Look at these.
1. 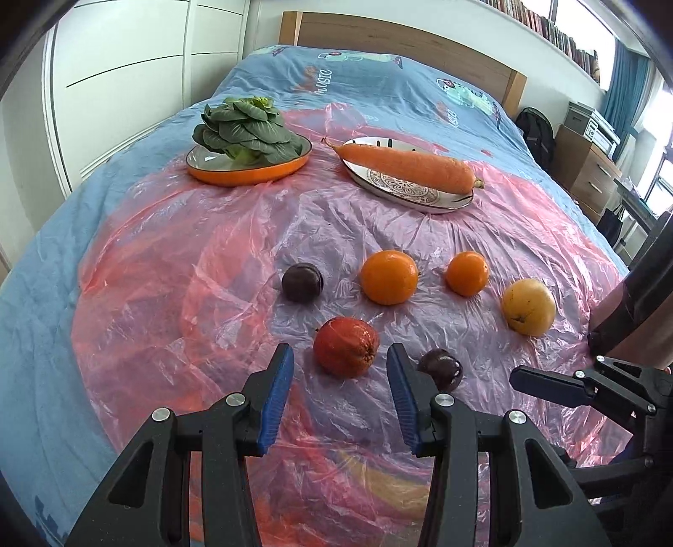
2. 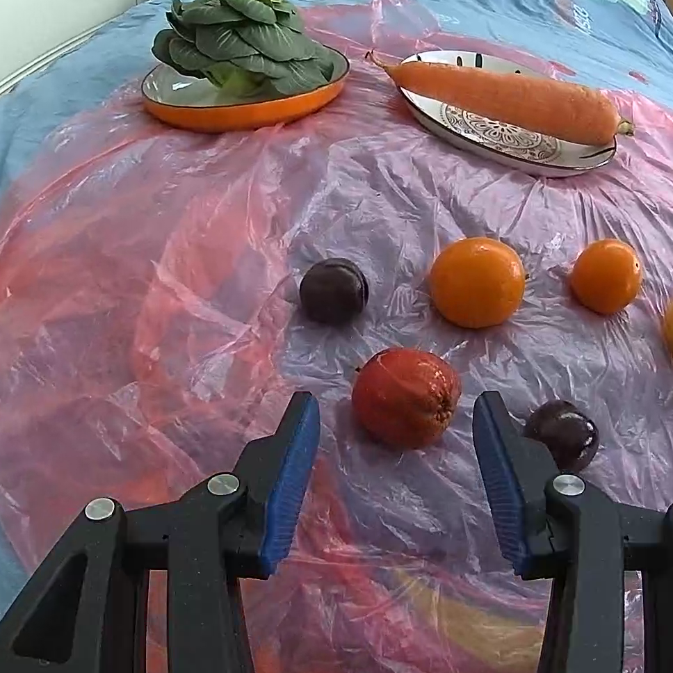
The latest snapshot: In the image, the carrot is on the right.
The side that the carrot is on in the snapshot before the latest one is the right.
